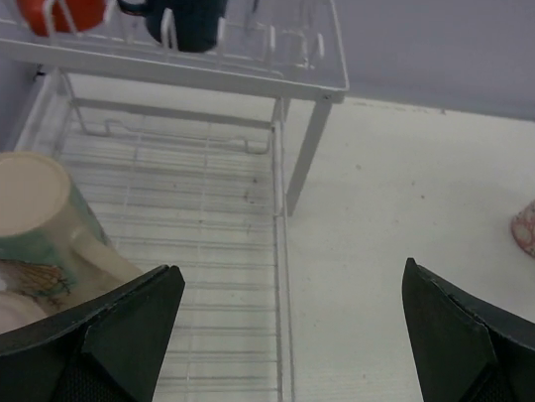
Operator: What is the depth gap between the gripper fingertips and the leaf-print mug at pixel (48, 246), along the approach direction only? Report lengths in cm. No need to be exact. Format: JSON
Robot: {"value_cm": 9}
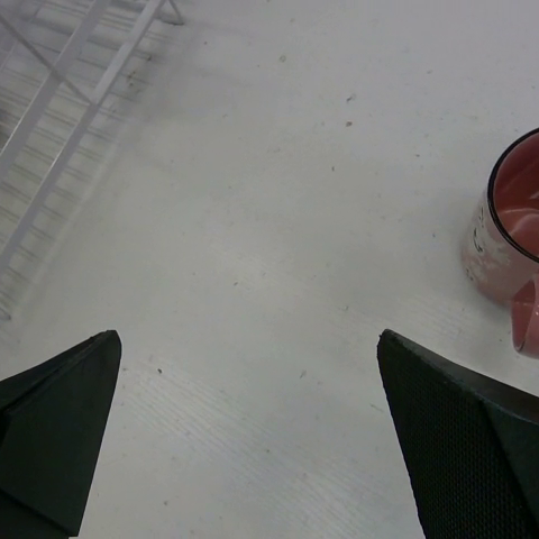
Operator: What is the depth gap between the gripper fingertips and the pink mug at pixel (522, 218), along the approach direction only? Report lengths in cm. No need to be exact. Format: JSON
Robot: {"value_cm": 16}
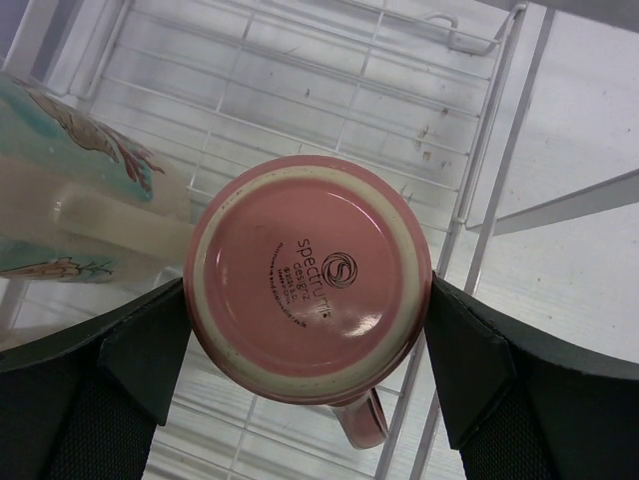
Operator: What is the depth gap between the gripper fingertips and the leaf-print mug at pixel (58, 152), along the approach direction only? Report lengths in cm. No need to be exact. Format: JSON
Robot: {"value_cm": 4}
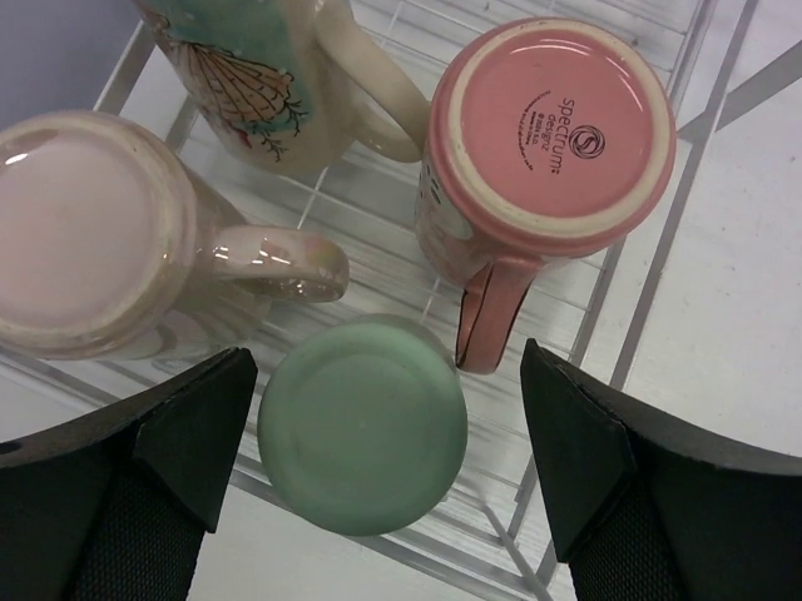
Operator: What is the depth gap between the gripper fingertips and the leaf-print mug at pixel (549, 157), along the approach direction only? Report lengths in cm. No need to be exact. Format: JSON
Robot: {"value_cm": 6}
